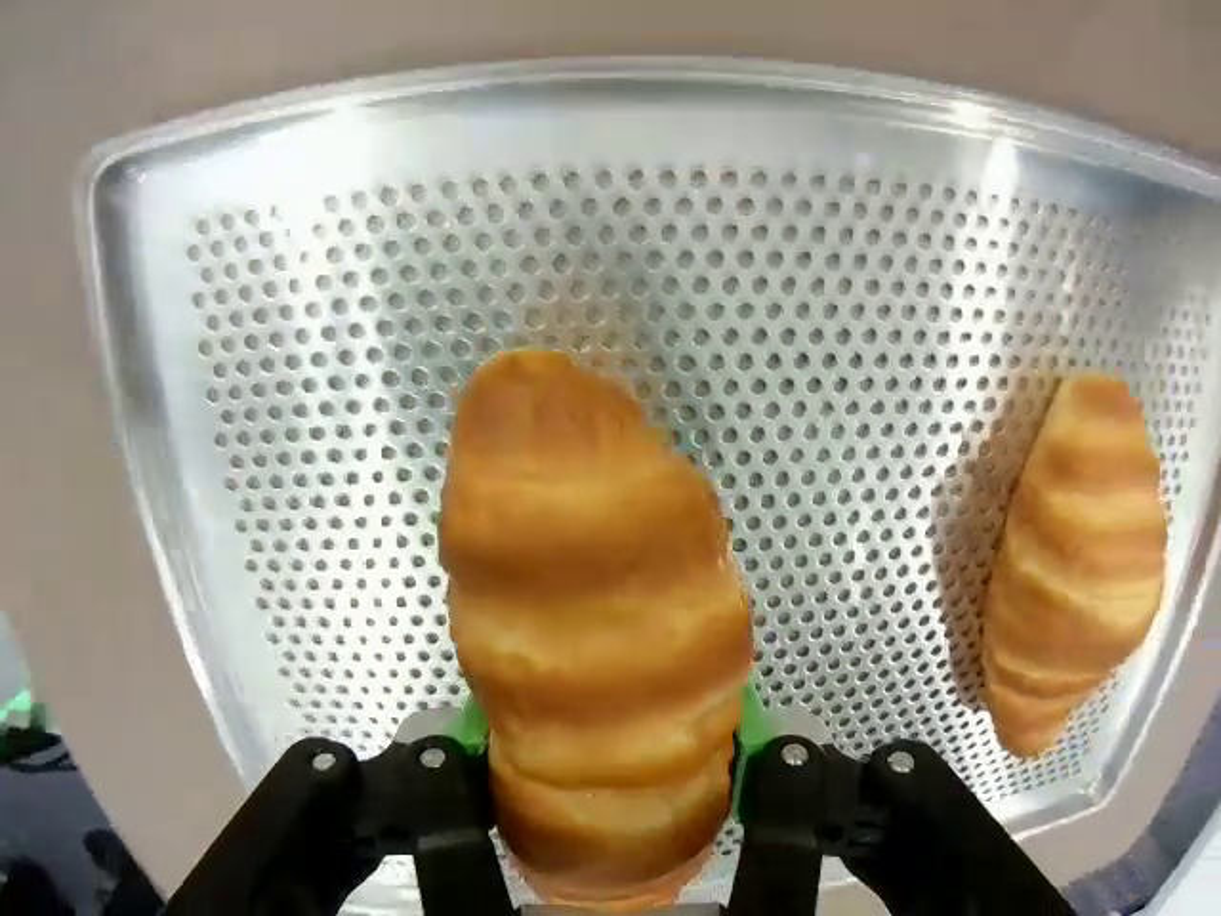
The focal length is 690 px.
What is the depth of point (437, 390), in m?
0.182
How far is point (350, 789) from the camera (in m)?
0.094
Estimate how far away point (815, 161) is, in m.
0.164
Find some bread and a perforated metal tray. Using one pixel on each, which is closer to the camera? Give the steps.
Bread: pixel (600, 615), depth ~ 9.8 cm
Perforated metal tray: pixel (846, 275), depth ~ 17.6 cm
Compare the depths: 9.8 < 17.6
Answer: bread
